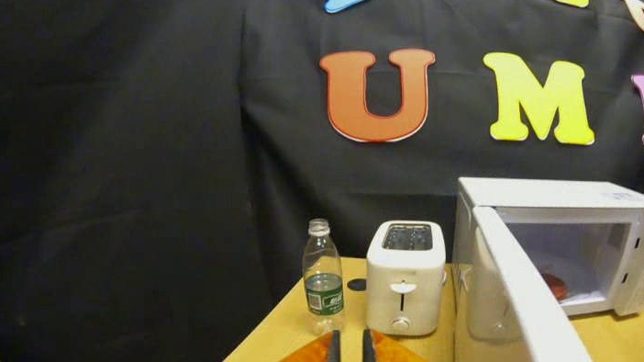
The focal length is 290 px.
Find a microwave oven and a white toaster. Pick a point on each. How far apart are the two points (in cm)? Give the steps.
Microwave oven: pixel (604, 245), depth: about 39.9 cm
White toaster: pixel (405, 276), depth: about 39.3 cm
Difference in the image plane: about 38.5 cm
Depth difference = 39.9 - 39.3 = 0.6 cm
Total distance = sqrt(difference in the image plane^2 + depth difference^2) = sqrt(38.5^2 + 0.6^2) = 38.5 cm
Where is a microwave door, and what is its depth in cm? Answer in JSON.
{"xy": [534, 320], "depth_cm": 11.9}
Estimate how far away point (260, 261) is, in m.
0.81
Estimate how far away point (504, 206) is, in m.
0.36
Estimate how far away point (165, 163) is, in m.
0.56
